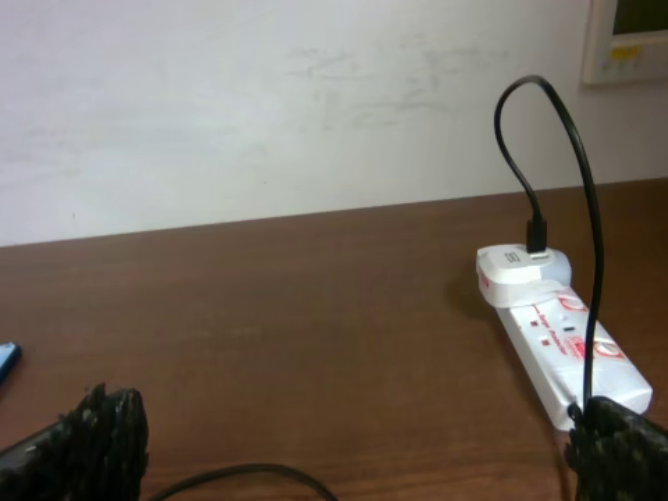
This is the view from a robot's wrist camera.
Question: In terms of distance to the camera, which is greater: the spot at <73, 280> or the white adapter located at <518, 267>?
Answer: The spot at <73, 280> is the farther one.

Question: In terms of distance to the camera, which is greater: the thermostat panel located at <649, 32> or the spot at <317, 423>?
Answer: The thermostat panel located at <649, 32> is the farther one.

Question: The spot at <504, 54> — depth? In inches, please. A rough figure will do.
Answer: Somewhere near 21 in.

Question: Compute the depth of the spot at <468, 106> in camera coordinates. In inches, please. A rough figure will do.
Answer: Roughly 22 in from the viewpoint.

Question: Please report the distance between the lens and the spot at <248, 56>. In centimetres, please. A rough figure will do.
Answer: 54 cm, roughly.

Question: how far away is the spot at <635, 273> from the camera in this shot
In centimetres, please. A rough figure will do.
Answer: I'd say 42 cm.

